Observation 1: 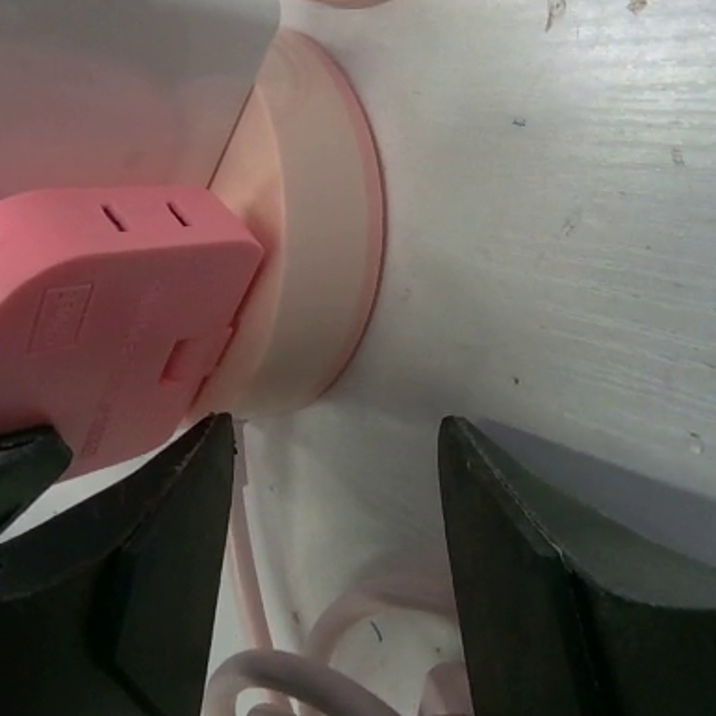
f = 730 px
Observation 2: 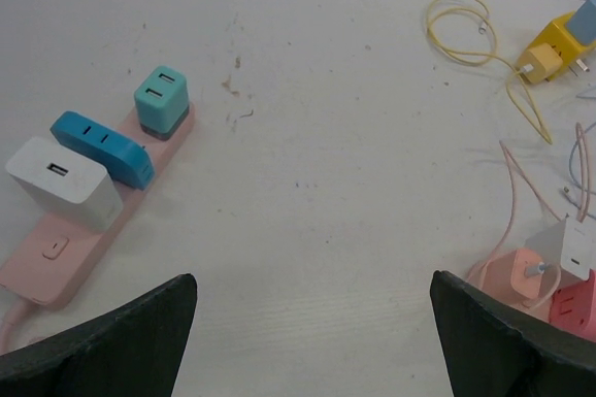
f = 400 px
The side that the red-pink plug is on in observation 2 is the right.
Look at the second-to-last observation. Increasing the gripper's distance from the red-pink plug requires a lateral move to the right.
